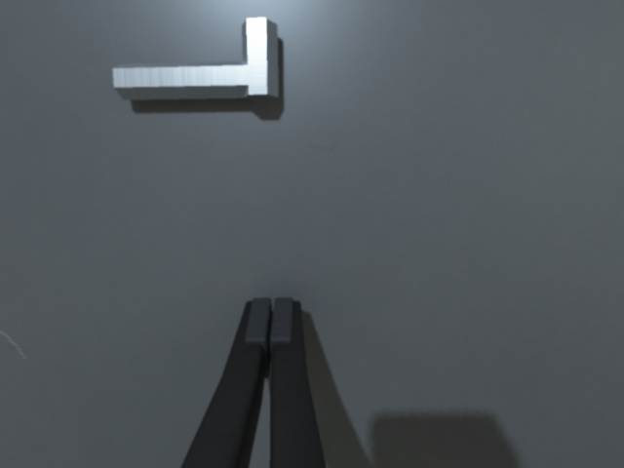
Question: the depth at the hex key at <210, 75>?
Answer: Its depth is about 10 centimetres.

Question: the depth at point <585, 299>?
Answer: Its depth is about 11 centimetres.

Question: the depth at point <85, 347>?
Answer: Its depth is about 12 centimetres.

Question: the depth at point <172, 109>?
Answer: Its depth is about 11 centimetres.

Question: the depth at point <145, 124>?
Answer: Its depth is about 11 centimetres.

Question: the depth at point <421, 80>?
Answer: Its depth is about 10 centimetres.

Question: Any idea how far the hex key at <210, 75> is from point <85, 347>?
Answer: They're about 9 centimetres apart.

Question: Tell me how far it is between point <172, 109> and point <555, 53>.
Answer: 11 centimetres

